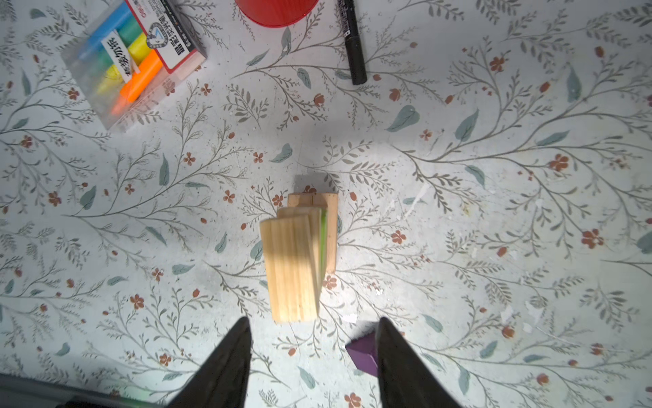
Query: Should a hand pushing the purple block located at (361, 349) toward the gripper rest on its left side, camera's view?
Result: no
Query: Which of the purple block located at (361, 349) or the black marker located at (351, 37) would a wiper moving downward from the image's top border reach sooner?
Result: the black marker
